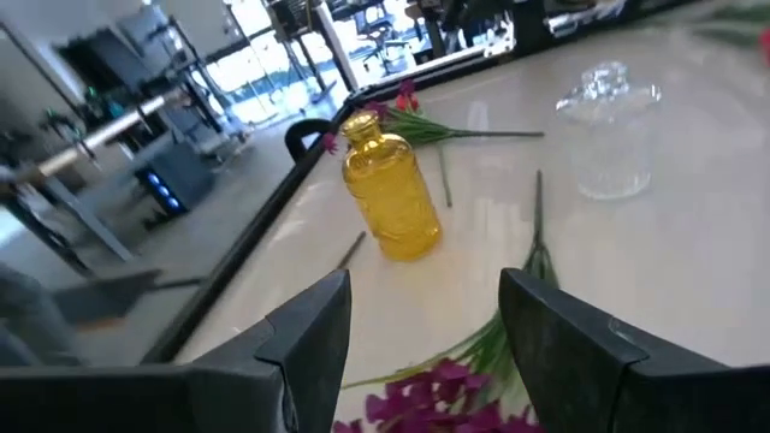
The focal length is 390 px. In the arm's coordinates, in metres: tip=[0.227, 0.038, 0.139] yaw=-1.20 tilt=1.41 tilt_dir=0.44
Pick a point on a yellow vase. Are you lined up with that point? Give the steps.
Yellow vase: pixel (380, 170)
Going straight down, the gripper lands: below the picture
Gap right in the picture ~ -0.035 m
Gap up in the picture ~ 0.209 m
Picture right, in the arm's axes = (cos(yaw), sin(yaw)) = (cos(-1.20), sin(-1.20)) = (0.362, -0.932)
Picture up, in the arm's axes = (-sin(yaw), cos(yaw)) = (0.932, 0.362)
Move = gap right * picture right + gap up * picture up = -0.035 * (0.362, -0.932) + 0.209 * (0.932, 0.362) = (0.182, 0.108) m
Target = tip + move = (0.227, 0.038) + (0.182, 0.108) = (0.409, 0.146) m
Distance to move = sqrt(0.182**2 + 0.108**2) = 0.212 m
Lined up (within 0.02 m)? 0.212 >= 0.02, so no
